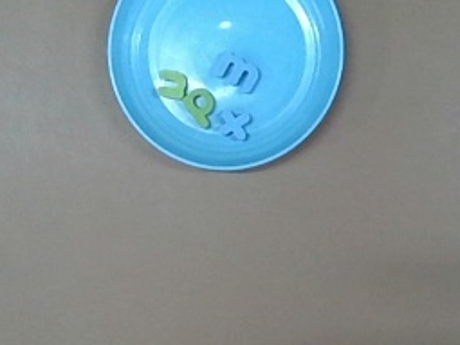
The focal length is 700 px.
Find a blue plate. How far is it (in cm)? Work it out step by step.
Location: (226, 35)
Opposite edges: (109, 49), (343, 49)
Size in the image = 343 − 109 = 234 px
Real size ≈ 19.8 cm
Depth = focal length × real size / size in the image = 700 × 19.8 / 234 = 59.2 cm
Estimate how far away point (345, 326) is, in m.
0.63
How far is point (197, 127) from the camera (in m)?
0.61
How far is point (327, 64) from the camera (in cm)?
59.4
